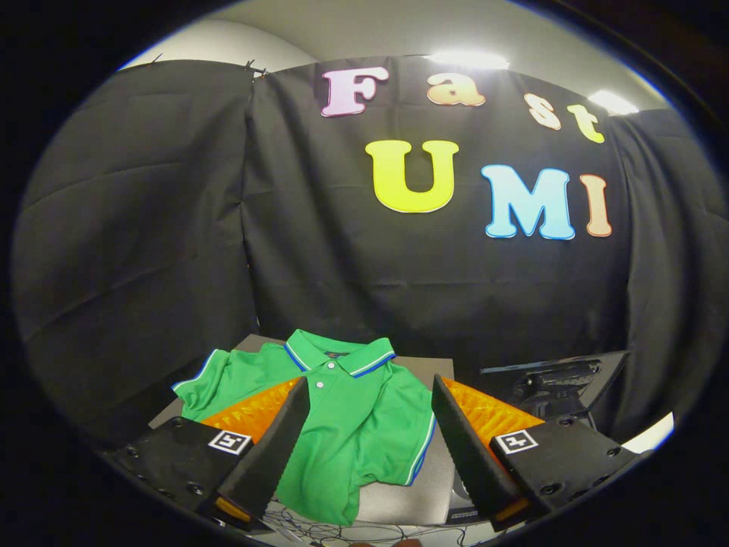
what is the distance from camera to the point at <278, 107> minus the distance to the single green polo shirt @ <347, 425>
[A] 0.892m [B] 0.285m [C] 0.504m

[C]

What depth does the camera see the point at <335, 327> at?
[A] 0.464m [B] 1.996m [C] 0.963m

[C]

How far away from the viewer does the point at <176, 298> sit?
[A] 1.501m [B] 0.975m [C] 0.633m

[C]

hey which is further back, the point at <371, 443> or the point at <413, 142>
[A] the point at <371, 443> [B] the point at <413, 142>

[B]

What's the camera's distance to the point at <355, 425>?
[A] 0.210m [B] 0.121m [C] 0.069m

[A]

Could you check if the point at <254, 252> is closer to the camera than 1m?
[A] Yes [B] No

[A]

